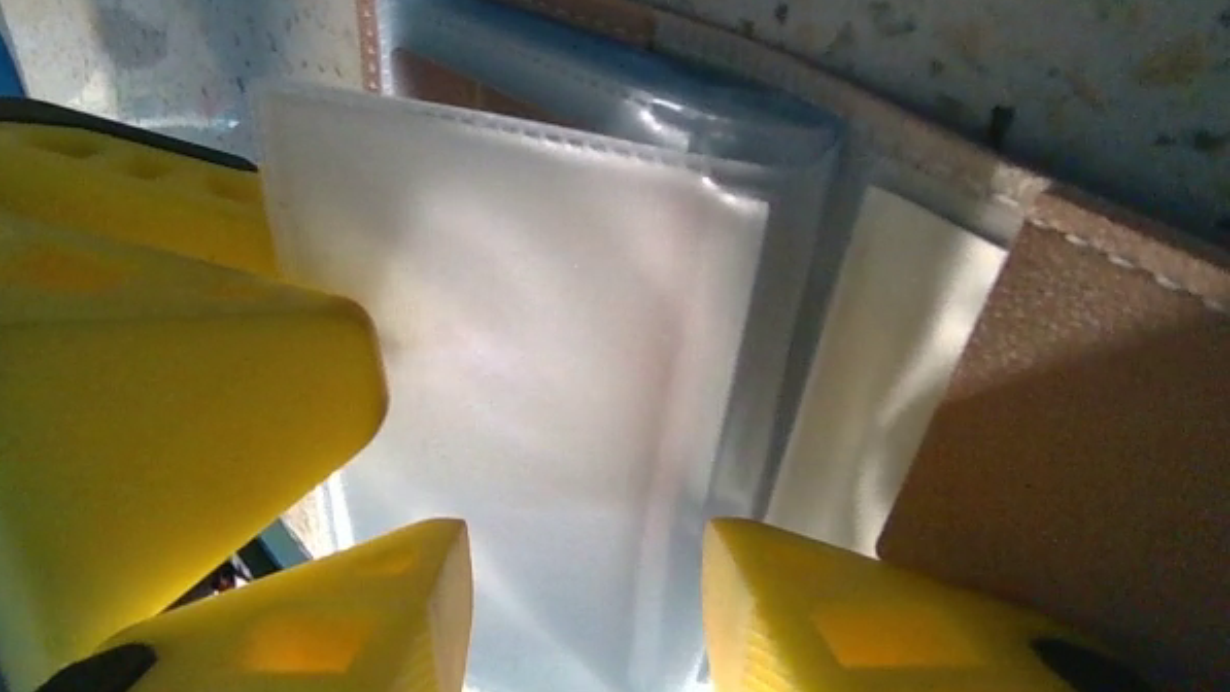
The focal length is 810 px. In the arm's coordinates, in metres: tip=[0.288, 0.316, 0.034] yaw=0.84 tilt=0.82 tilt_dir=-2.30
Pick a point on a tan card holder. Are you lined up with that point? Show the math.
Tan card holder: pixel (1068, 489)
Spot straight below the gripper: (638, 520)
Error right in the image: about 0.040 m
Error up in the image: about 0.025 m
Image right, in the arm's axes = (cos(yaw), sin(yaw)) = (cos(0.84), sin(0.84)) = (0.667, 0.745)
Image up, in the arm's axes = (-sin(yaw), cos(yaw)) = (-0.745, 0.667)
Move = error right * image right + error up * image up = 0.040 * (0.667, 0.745) + 0.025 * (-0.745, 0.667) = (0.008, 0.046) m
Target = tip + move = (0.288, 0.316) + (0.008, 0.046) = (0.296, 0.362) m
Distance to move = sqrt(0.008^2 + 0.046^2) = 0.047 m
Lined up (within 0.02 m)? 0.047 >= 0.02, so no
